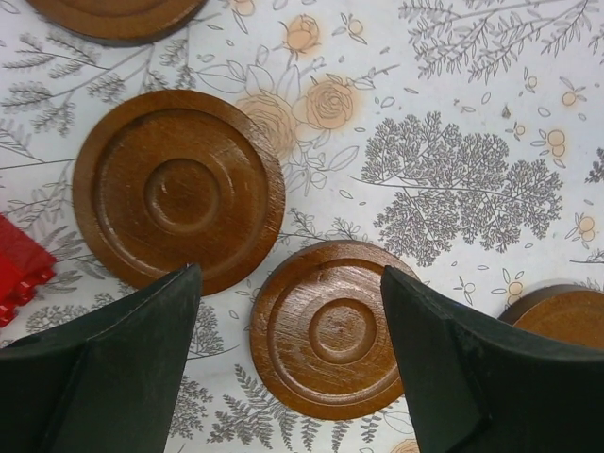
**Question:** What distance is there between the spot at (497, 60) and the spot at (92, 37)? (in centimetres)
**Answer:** 21.9 cm.

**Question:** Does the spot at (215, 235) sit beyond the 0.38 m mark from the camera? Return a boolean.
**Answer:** False

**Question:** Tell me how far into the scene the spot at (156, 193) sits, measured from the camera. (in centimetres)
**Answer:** 19.5 cm.

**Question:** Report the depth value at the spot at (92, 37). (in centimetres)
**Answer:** 17.9 cm.

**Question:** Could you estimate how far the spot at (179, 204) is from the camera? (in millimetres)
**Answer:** 197 mm.

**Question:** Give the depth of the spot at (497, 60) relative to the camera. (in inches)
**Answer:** 8.3 in.

